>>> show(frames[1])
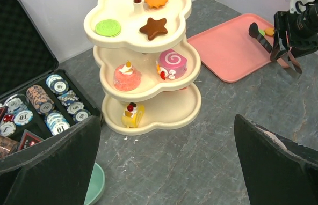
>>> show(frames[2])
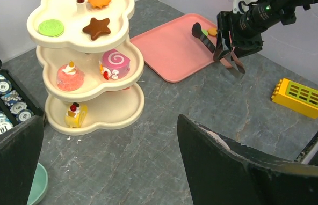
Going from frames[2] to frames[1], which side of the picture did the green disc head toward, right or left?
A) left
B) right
B
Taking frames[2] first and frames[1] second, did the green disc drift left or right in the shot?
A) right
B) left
A
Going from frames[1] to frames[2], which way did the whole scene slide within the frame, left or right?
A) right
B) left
B
